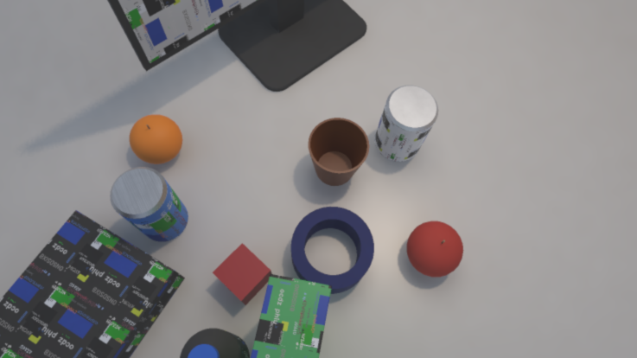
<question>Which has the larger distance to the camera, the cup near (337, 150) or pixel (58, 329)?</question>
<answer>the cup near (337, 150)</answer>
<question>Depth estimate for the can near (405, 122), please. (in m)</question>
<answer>0.61 m</answer>
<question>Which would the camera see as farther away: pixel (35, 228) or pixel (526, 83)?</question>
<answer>pixel (526, 83)</answer>
